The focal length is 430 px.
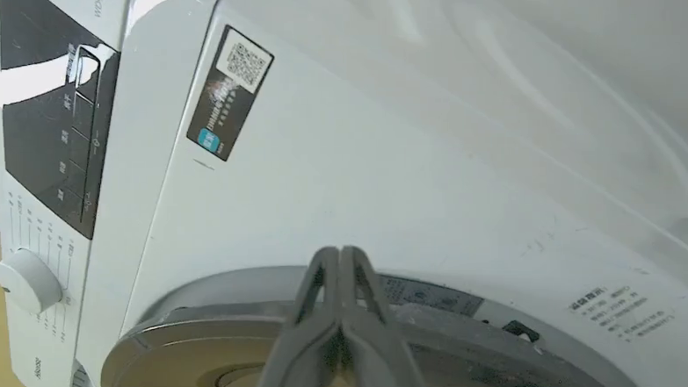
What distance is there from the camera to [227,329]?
0.264m

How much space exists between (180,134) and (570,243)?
0.214m

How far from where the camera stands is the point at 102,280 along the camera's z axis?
34.0 centimetres

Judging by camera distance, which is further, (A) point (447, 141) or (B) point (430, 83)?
(B) point (430, 83)

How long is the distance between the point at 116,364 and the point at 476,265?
0.289 metres

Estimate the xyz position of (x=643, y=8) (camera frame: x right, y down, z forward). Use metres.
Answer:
(0.388, -0.240, 0.585)

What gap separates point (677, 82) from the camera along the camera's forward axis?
62.5 cm

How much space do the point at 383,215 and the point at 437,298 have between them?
0.215ft

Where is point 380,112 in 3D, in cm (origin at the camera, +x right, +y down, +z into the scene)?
(1.7, -3.7, 20.6)

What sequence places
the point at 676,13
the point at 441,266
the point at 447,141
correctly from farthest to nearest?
the point at 676,13 → the point at 441,266 → the point at 447,141

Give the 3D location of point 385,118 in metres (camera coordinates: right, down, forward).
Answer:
(0.019, -0.034, 0.207)

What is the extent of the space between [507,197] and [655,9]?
549 mm

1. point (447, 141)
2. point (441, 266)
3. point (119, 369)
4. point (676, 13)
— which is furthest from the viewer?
point (676, 13)

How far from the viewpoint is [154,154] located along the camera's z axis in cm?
25.6

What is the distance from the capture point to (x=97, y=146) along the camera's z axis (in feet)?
0.878

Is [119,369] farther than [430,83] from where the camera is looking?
Yes

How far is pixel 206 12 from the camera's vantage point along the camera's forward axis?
0.208m

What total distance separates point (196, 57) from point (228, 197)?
3.14 inches

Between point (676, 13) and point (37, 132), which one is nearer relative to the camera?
point (37, 132)

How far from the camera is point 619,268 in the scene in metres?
0.219

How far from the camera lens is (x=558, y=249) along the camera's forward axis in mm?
220

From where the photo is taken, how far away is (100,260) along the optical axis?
0.326 m

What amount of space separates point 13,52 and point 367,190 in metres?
0.226
